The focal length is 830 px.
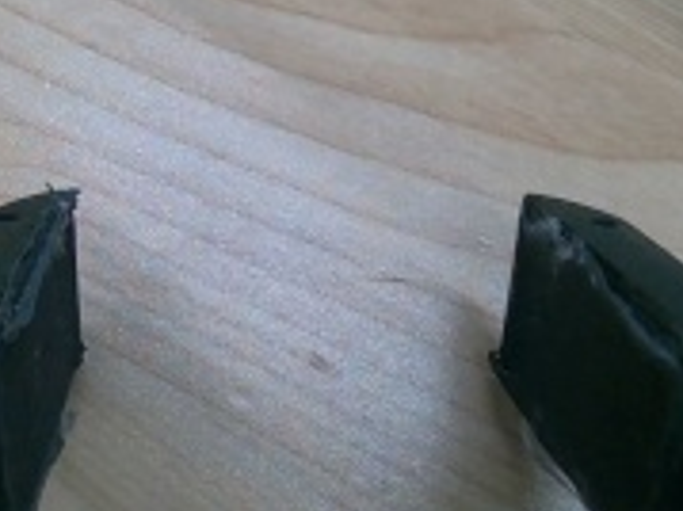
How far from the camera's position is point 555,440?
98mm

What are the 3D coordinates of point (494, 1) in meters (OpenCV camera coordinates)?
(0.025, -0.043, 0.143)

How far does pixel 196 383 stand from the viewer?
4.17 inches

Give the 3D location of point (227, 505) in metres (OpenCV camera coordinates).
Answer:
(-0.014, 0.030, 0.100)

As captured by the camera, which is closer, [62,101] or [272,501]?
[272,501]

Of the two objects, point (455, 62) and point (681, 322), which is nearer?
point (681, 322)

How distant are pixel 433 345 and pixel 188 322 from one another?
0.03 m

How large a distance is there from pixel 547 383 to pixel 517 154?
0.155 ft

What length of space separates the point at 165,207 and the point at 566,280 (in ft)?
0.19

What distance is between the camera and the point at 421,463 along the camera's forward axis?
0.10 metres

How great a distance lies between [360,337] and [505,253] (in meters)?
0.03

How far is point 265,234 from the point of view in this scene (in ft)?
0.38

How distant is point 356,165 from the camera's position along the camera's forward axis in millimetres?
124

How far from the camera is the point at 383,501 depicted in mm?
103

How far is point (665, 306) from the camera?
0.245ft

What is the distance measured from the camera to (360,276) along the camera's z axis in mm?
116

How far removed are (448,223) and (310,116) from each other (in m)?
0.03

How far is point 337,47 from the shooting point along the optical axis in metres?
0.13

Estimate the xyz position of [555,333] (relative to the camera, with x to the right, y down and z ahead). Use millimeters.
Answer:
(21, 8, 88)

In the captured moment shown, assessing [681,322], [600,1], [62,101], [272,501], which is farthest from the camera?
[600,1]

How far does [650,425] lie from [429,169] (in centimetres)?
5.9

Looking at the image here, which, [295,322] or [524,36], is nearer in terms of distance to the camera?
[295,322]

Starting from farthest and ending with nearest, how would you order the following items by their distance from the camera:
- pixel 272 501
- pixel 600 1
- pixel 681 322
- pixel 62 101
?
pixel 600 1 → pixel 62 101 → pixel 272 501 → pixel 681 322
